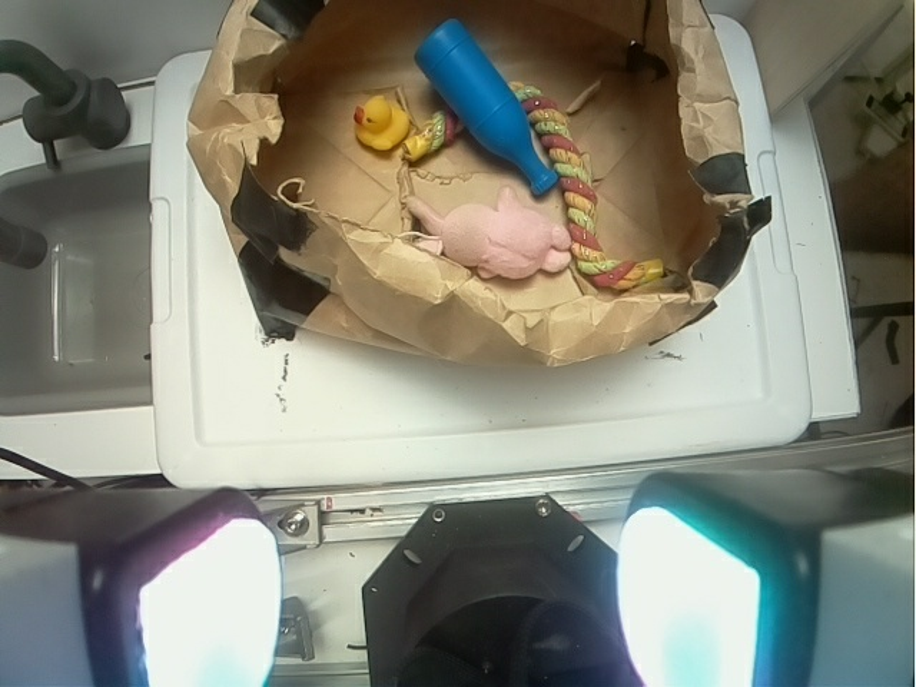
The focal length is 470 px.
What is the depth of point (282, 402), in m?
0.294
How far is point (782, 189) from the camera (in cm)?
29.4
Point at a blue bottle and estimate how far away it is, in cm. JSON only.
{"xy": [450, 56], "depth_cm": 26.2}
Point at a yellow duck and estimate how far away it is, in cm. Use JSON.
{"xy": [382, 125], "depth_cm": 29.5}
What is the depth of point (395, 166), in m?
0.301
